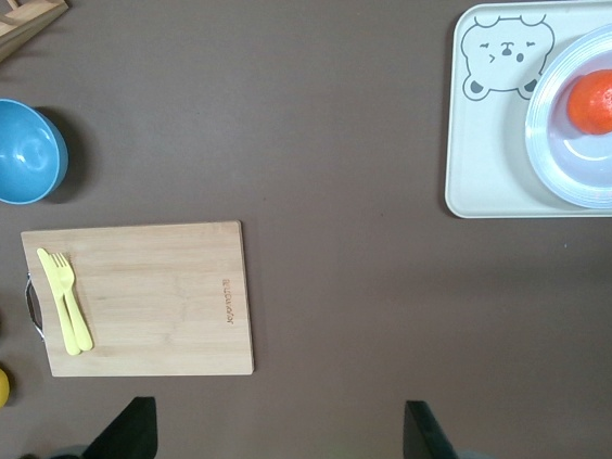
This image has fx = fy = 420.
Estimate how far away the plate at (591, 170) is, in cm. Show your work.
Actual size ~ 21.5 cm
Edge pixels: (588, 34), (588, 206)
Size in the image = 206 - 34 = 172 px
Depth = focal length * actual size / size in the image = 420 * 21.5 / 172 = 52.5 cm
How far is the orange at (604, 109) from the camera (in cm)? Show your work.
Actual size ~ 7.3 cm
Edge pixels: (604, 69), (604, 132)
Size in the image = 132 - 69 = 63 px
Depth = focal length * actual size / size in the image = 420 * 7.3 / 63 = 48.7 cm
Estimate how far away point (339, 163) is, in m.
0.58
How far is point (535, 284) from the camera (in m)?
0.60
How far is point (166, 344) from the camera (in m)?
0.65
